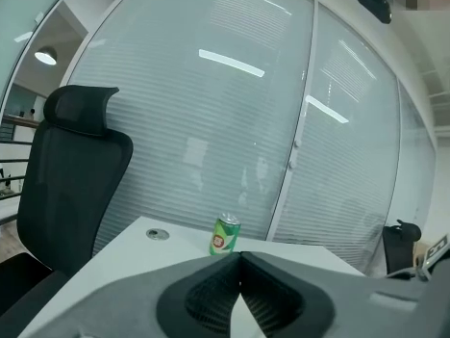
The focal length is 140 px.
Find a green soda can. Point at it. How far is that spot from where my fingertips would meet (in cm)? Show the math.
Where the fingertips would meet: at (251, 251), depth ≈ 11.0 cm
Green soda can: at (227, 225), depth ≈ 34.6 cm
Forward = object depth - fingertip depth = 34.6 - 11.0 = 23.6 cm
Right of the fingertips ≈ -4.4 cm
Down from the fingertips ≈ 4.8 cm
Distance = √(forward² + right² + down²) = √(23.6² + (-4.4)² + 4.8²) = 24.5 cm
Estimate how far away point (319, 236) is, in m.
0.706
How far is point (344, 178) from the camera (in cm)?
70.3
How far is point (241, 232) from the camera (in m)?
0.600
